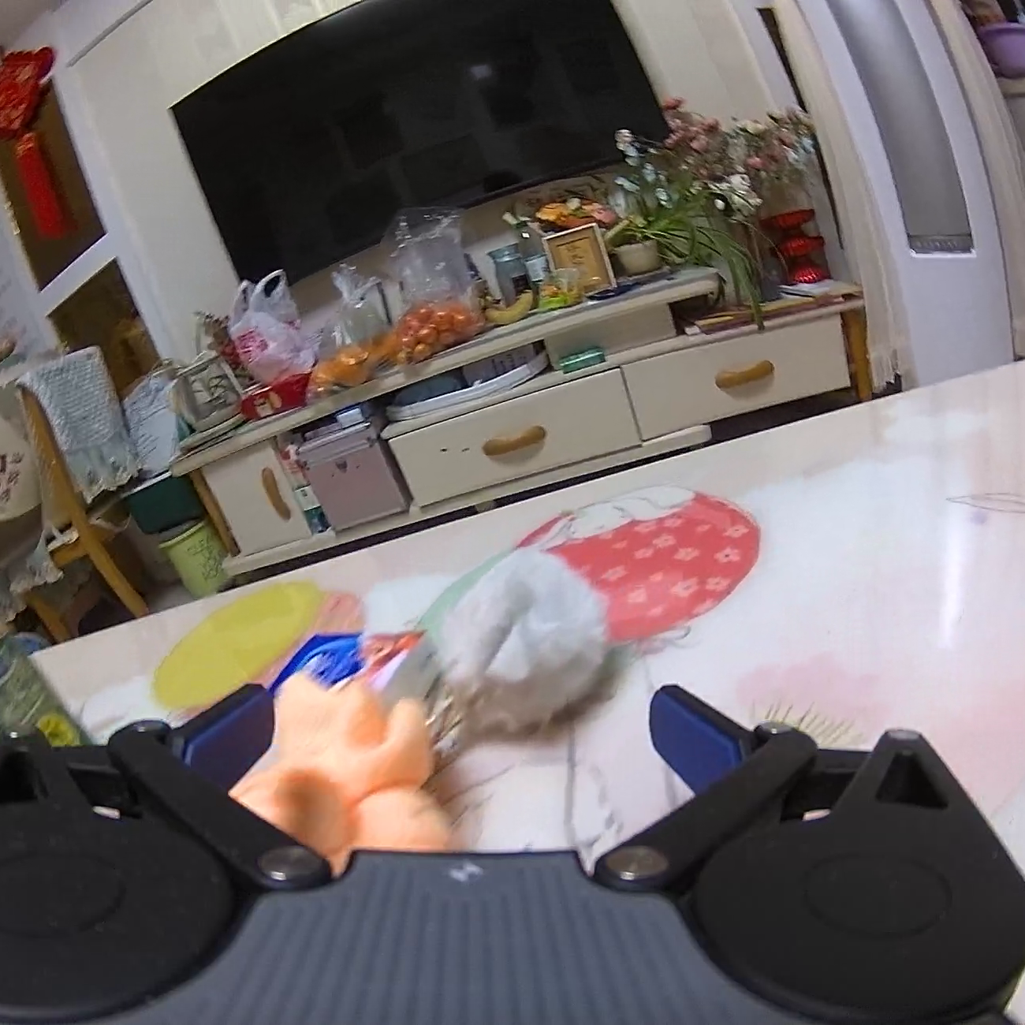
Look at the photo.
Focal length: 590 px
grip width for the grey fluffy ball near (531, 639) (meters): 0.061
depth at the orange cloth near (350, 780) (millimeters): 146
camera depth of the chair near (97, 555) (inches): 50.8
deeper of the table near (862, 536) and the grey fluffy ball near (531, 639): table
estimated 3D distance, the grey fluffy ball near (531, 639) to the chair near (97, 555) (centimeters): 147.5
